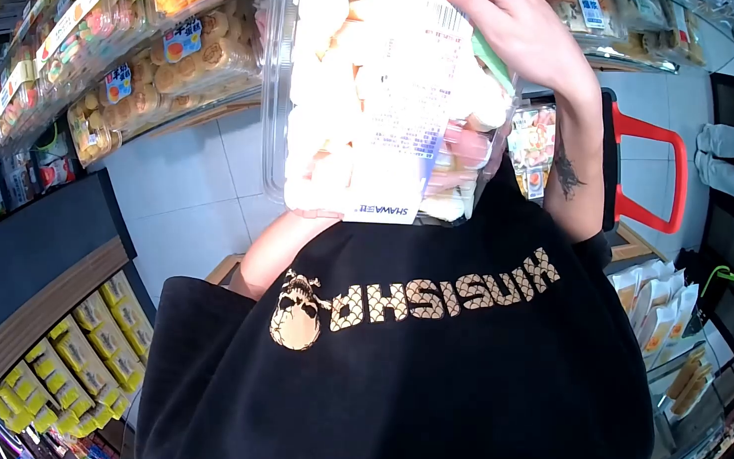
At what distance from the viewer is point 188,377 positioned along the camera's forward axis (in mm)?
187

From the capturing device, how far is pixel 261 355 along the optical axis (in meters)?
0.192

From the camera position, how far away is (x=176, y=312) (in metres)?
0.233

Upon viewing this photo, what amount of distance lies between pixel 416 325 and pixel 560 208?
184mm

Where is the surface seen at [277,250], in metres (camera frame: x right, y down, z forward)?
(-0.094, 0.022, 0.310)

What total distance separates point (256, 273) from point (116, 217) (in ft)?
5.917

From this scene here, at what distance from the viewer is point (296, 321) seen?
211mm

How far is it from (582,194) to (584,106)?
0.325 feet

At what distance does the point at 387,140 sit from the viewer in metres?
0.210

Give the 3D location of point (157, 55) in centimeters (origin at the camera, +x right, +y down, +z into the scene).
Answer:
(-44.3, -38.8, 46.8)

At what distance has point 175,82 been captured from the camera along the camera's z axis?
502 mm

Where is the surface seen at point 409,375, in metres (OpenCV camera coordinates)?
(0.028, 0.090, 0.174)

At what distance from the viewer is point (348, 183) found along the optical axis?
23.5cm

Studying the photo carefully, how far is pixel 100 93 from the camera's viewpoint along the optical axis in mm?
512

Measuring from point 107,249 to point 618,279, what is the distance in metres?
2.439

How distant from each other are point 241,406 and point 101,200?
1.883 m

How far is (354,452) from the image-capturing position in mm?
137
